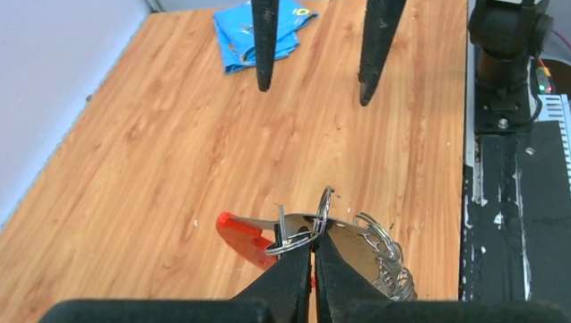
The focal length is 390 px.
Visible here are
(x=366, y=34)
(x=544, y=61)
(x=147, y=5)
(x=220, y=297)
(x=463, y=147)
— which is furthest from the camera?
(x=147, y=5)

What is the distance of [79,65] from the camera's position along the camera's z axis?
0.82 meters

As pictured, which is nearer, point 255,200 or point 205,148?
point 255,200

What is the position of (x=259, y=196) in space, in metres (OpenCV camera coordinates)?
(-0.036, 0.050, 0.550)

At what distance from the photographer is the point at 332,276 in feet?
0.30

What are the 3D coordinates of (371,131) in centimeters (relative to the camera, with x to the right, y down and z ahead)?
(12.6, -4.3, 56.2)

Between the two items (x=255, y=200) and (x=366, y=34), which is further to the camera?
(x=255, y=200)

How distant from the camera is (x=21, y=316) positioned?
0.55 meters

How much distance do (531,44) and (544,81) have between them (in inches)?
4.53

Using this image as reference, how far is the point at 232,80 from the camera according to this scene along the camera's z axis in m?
0.72

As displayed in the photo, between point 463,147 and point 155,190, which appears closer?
point 463,147

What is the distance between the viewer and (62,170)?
709mm

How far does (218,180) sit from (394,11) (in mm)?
507

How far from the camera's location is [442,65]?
1.963 feet

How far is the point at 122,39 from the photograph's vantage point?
3.026 ft

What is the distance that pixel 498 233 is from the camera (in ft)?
1.38

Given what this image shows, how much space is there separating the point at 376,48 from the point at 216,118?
1.907 ft

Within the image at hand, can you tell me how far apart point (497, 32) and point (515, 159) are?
0.513 ft

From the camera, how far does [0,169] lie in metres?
0.69

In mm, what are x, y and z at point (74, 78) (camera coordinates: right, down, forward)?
(-419, -165, 811)

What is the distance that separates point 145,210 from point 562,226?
0.55 metres

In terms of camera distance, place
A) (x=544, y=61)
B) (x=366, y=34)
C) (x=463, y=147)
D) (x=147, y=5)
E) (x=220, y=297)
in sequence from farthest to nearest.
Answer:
(x=147, y=5) > (x=544, y=61) > (x=463, y=147) > (x=220, y=297) > (x=366, y=34)

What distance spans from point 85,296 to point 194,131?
11.63 inches
